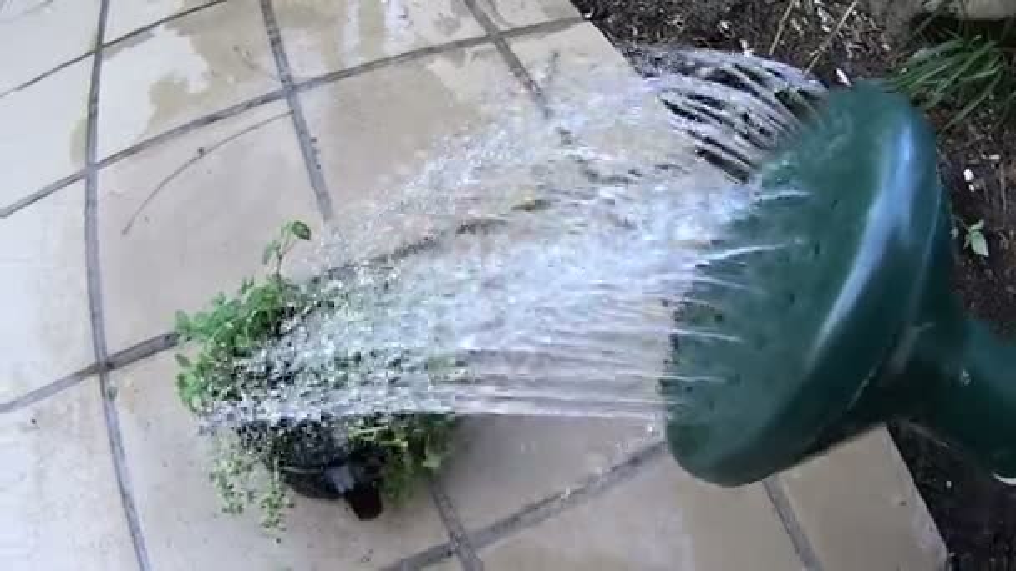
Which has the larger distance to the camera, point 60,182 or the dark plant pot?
point 60,182
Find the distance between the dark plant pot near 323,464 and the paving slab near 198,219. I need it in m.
around 0.43 m
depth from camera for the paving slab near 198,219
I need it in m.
around 2.70 m
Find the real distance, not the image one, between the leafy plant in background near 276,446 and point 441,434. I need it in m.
around 0.18 m
